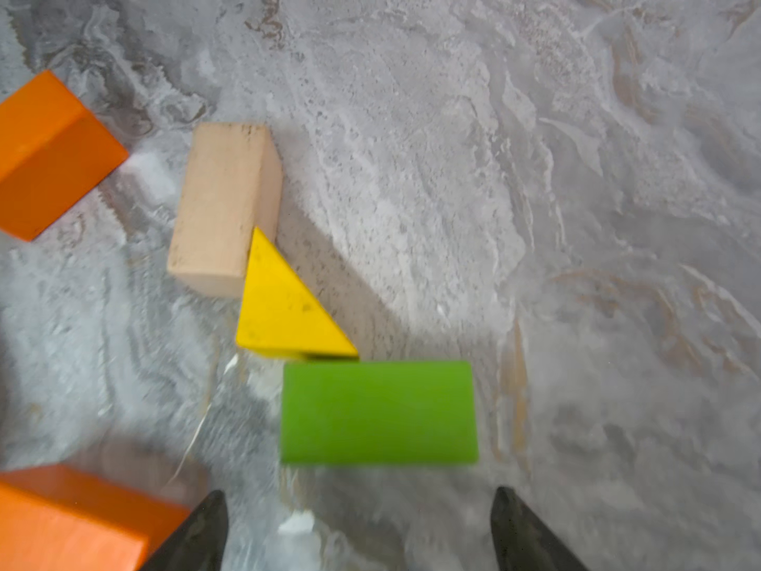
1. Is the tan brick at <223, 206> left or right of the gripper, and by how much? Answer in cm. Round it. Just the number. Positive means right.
-5
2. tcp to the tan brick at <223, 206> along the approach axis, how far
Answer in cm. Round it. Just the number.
7
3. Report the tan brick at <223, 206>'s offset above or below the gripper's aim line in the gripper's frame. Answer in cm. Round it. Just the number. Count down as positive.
-6
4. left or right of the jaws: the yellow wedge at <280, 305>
left
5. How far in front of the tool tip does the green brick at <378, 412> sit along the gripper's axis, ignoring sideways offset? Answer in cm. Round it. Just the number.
2
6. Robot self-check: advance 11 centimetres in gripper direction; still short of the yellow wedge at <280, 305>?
no
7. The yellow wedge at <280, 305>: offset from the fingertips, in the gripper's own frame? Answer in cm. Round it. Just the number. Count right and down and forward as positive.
[-3, -4, 4]
